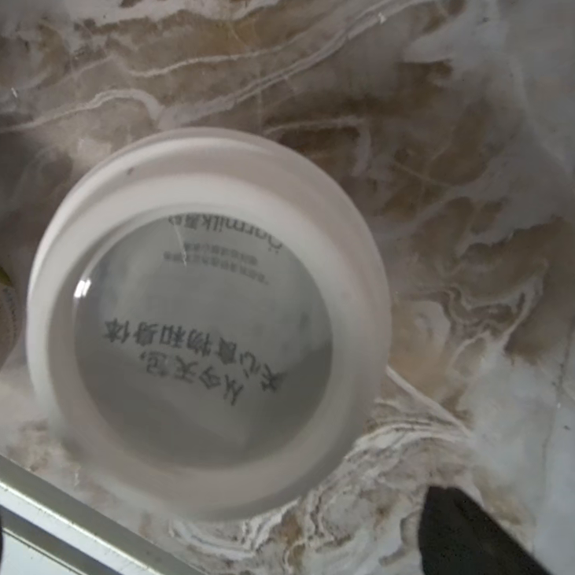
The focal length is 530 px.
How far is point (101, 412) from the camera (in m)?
0.106
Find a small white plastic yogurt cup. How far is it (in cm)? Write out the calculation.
Position in the image: (211, 329)
Edges: (139, 500), (274, 143)
Size in the image = √((274 - 139)² + (500 - 143)²) = 382 px
True size ≈ 7.0 cm
Depth = focal length · true size / size in the image = 530 · 7.0 / 382 = 9.7 cm
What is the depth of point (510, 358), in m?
0.173
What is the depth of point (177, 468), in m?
0.107
